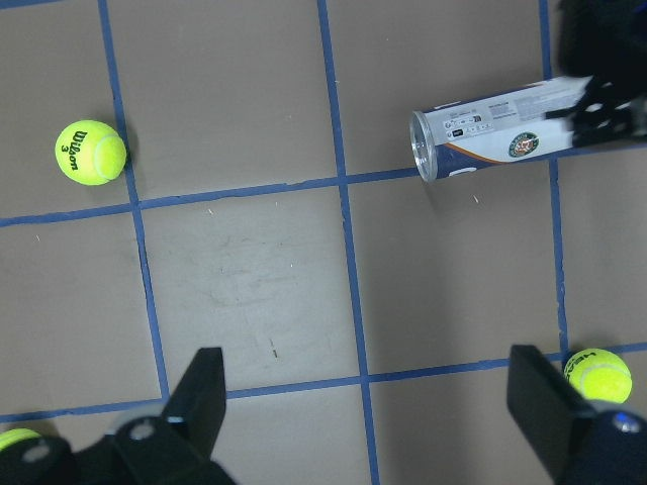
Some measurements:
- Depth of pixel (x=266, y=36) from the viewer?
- approximately 20.4 inches
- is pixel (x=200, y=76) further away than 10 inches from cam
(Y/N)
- Y
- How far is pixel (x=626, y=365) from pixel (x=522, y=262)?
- approximately 6.0 inches
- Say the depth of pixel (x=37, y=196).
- approximately 21.1 inches
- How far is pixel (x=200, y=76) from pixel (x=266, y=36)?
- approximately 3.3 inches
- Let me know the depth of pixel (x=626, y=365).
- approximately 20.2 inches
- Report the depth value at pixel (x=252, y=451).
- approximately 22.5 inches
